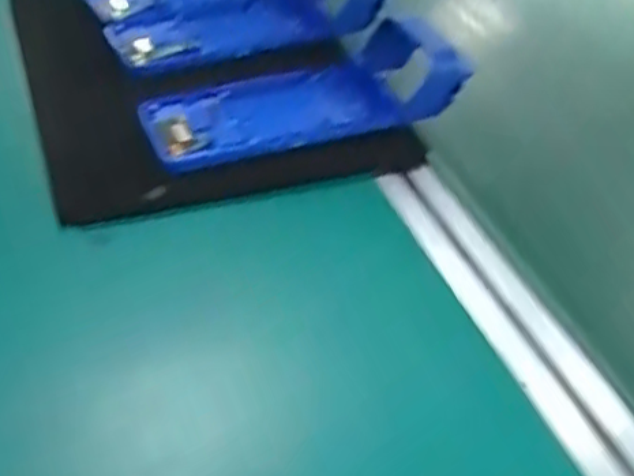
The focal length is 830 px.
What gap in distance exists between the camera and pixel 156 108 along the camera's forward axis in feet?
1.880

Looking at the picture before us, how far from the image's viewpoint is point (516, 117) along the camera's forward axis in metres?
0.912

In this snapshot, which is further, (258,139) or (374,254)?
(374,254)

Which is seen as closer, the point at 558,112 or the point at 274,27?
the point at 274,27

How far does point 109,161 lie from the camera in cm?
99.8

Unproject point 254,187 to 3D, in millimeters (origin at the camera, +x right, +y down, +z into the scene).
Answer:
(-42, -34, 555)

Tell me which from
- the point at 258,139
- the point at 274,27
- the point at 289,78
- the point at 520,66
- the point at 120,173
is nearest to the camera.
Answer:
the point at 258,139

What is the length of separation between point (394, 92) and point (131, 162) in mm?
499

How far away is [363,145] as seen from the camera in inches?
22.78

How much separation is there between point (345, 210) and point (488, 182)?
0.355 m

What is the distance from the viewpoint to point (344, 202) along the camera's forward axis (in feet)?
1.924

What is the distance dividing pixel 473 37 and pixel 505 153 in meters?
0.140

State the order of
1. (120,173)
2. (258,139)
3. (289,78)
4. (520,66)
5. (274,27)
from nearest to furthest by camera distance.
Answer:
(258,139) → (289,78) → (274,27) → (520,66) → (120,173)

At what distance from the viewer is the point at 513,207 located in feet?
3.026

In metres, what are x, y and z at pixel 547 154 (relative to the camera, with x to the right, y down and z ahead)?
(0.261, -0.094, 0.944)

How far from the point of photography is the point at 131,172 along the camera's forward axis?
1017 millimetres

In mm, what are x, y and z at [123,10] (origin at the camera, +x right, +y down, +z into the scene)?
(-168, -198, 725)

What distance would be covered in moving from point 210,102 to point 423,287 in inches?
8.36

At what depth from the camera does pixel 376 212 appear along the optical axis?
591 millimetres

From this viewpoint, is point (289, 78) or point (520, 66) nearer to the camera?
point (289, 78)

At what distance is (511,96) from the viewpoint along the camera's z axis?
89.8 cm

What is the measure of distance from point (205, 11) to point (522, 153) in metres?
0.398

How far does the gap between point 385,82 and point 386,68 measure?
11mm
